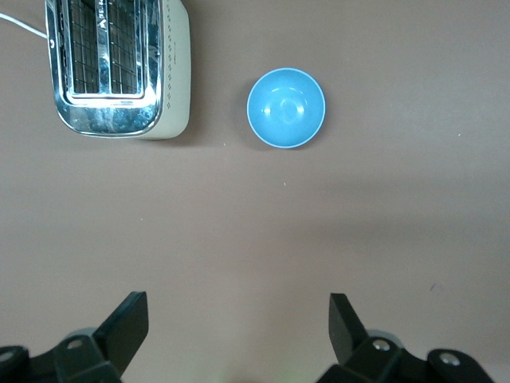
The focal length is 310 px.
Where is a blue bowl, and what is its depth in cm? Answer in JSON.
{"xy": [285, 112], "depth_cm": 57.4}
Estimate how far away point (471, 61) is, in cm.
56.2
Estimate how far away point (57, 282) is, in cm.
65.7
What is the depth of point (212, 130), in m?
0.598
